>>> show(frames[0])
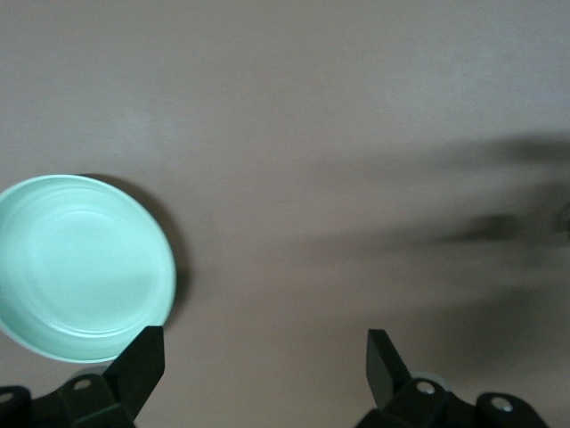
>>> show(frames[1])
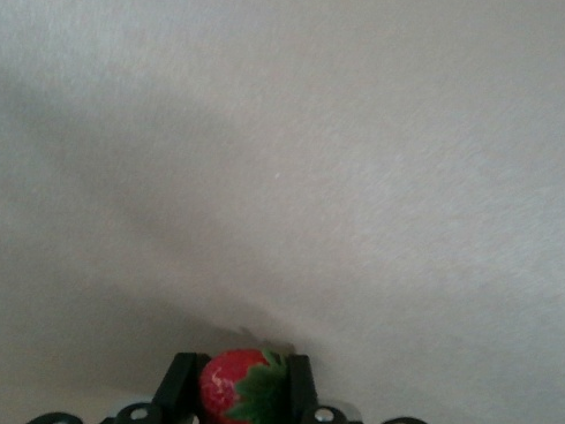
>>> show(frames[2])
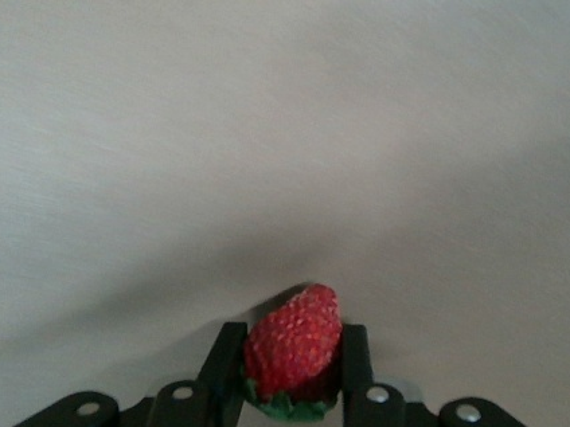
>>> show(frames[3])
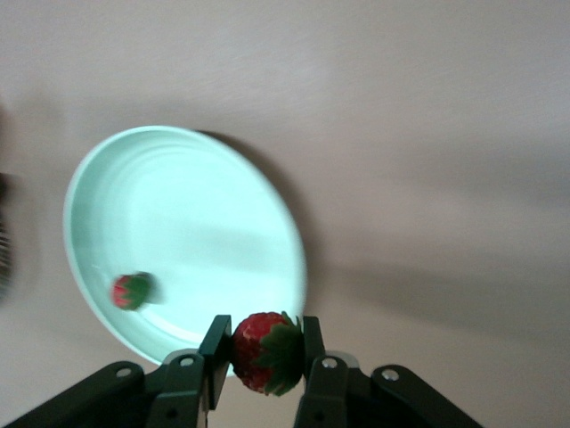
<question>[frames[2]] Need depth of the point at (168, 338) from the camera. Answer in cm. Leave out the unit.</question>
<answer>16.8</answer>
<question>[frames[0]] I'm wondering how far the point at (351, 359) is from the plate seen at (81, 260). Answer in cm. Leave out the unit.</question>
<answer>31.6</answer>
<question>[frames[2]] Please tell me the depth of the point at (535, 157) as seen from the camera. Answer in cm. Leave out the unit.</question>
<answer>15.1</answer>
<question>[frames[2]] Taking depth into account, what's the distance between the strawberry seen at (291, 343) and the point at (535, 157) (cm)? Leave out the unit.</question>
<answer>9.0</answer>
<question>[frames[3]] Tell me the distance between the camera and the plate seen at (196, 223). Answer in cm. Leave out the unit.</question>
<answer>26.6</answer>
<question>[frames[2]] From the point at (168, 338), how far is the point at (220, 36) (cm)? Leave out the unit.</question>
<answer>9.4</answer>
